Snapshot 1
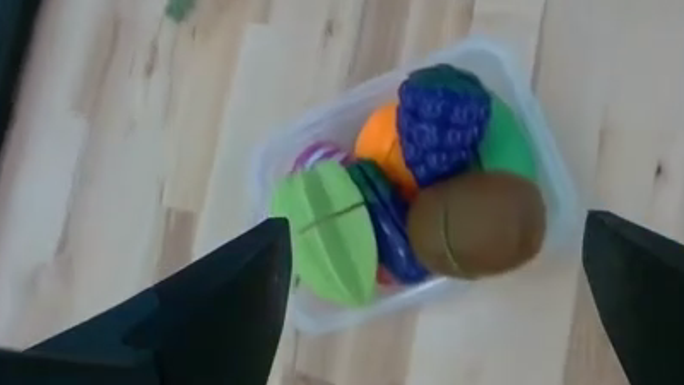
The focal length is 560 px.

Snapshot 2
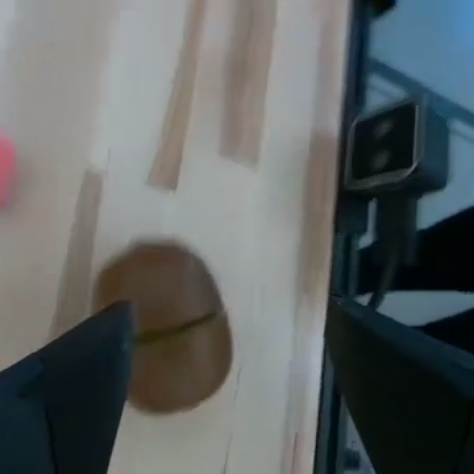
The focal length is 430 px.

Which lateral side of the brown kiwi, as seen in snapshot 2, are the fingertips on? Right
